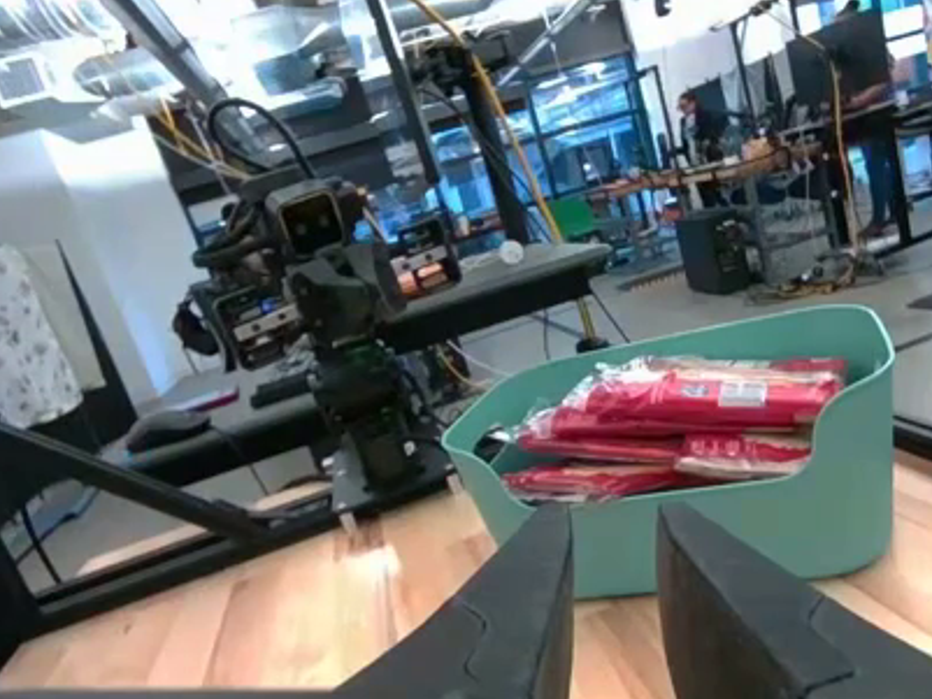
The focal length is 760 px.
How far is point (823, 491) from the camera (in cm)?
40.1
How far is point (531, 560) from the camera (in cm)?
8.5
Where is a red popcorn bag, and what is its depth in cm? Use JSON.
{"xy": [558, 481], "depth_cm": 45.3}
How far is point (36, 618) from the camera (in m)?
0.666
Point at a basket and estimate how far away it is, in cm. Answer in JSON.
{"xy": [812, 516], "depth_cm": 40.8}
